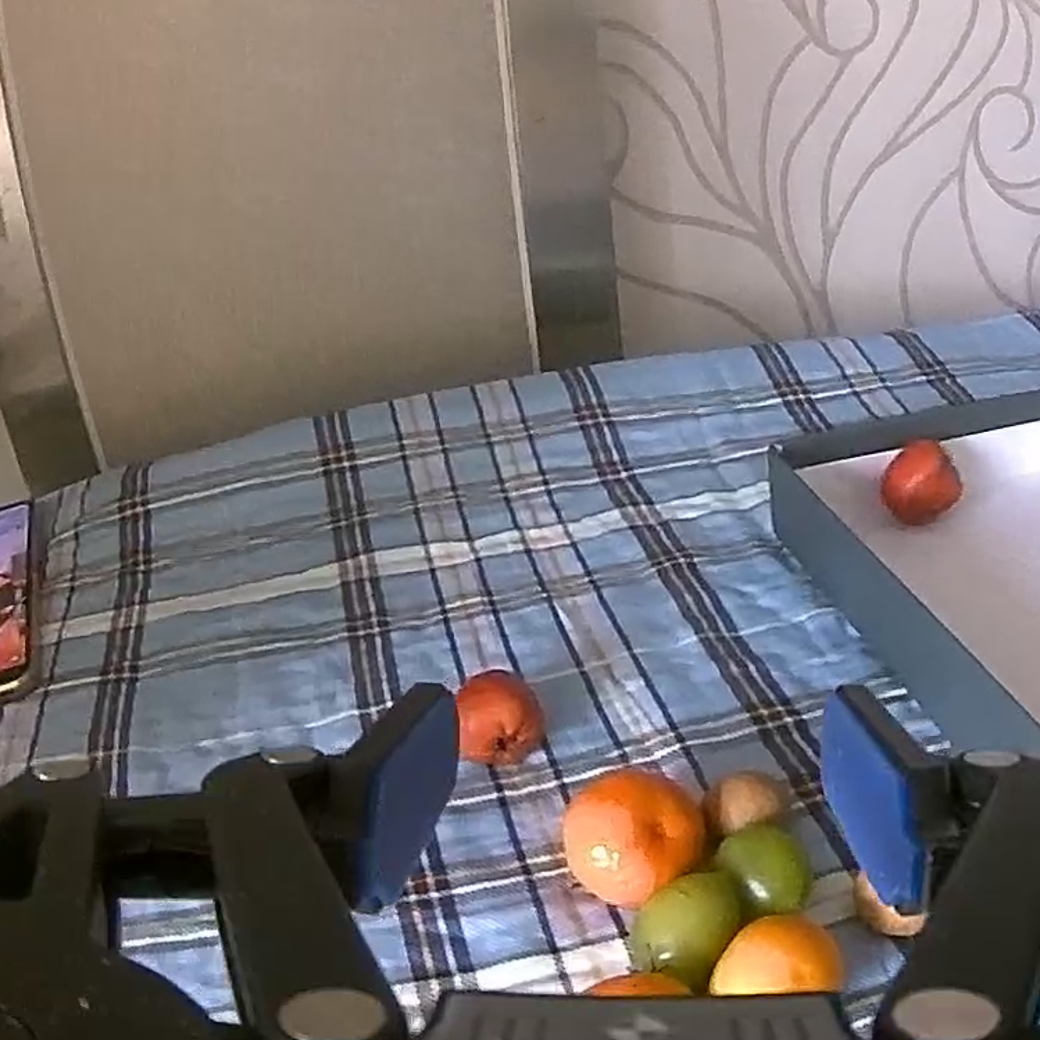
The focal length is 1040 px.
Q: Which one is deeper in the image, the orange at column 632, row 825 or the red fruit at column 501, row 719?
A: the red fruit
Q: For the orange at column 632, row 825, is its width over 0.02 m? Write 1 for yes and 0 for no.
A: 1
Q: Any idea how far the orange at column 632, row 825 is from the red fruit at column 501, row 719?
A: 0.069 m
